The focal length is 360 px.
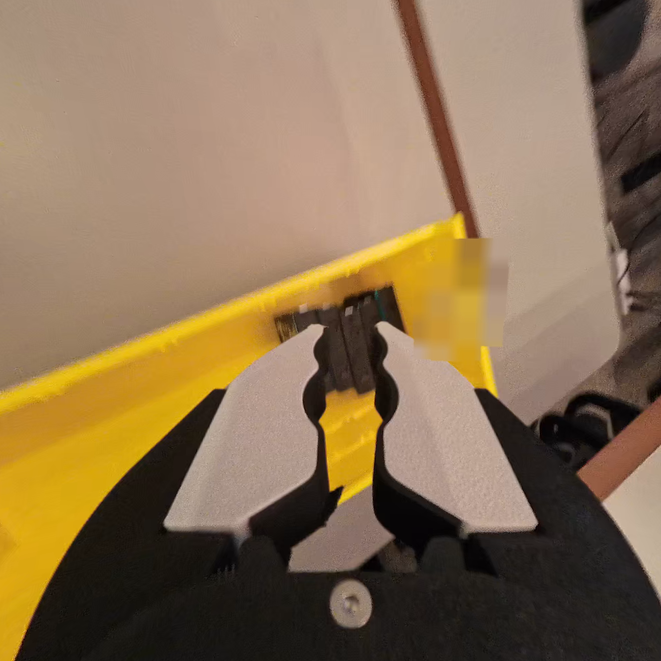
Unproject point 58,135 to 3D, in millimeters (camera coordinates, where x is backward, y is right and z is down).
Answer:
(-199, -138, -98)

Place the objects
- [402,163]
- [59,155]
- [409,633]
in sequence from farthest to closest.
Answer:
[402,163], [59,155], [409,633]

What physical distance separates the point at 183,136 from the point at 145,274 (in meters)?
0.08

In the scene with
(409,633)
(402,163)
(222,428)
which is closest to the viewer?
(409,633)

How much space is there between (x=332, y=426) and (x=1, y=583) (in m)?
0.19

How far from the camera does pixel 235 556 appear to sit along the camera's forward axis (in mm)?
62

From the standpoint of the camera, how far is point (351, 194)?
0.851 feet

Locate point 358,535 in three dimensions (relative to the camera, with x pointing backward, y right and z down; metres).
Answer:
(-0.299, 0.025, 0.180)

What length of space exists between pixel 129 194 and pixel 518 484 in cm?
23.4

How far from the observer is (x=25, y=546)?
0.21 m

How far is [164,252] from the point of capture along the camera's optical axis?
0.731ft

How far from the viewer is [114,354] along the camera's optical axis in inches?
5.08

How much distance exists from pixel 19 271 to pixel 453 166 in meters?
0.29

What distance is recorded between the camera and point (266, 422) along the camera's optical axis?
0.08 metres

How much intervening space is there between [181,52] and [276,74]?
53mm

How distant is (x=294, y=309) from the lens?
254 mm

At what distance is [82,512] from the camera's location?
0.22 meters

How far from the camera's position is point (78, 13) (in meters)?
0.20

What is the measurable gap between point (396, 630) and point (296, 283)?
12.0cm

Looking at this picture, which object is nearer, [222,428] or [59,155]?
[222,428]

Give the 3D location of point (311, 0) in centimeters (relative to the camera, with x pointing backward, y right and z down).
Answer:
(-23.3, -1.0, -19.9)

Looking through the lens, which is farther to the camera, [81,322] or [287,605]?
[81,322]

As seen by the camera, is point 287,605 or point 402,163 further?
point 402,163
